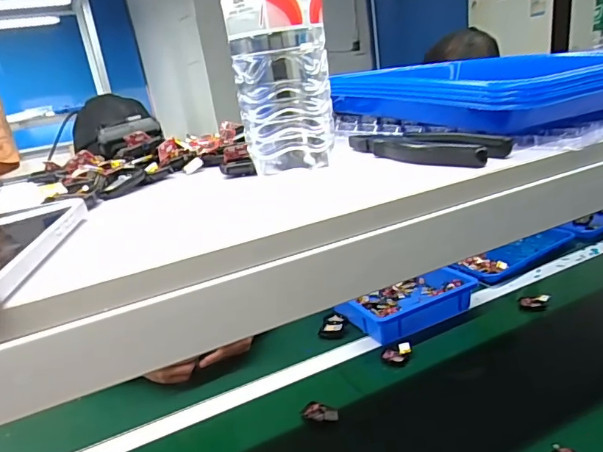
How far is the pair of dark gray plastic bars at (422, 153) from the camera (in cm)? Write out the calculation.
Endpoints: (351, 146), (511, 150)
True span ≈ 13.5 cm
Span in the image = sqrt((511 - 351)^2 + (150 - 146)^2) = 160 px
Focal length ≈ 470 px
Depth = focal length * true span / span in the image = 470 * 13.5 / 160 = 39.7 cm
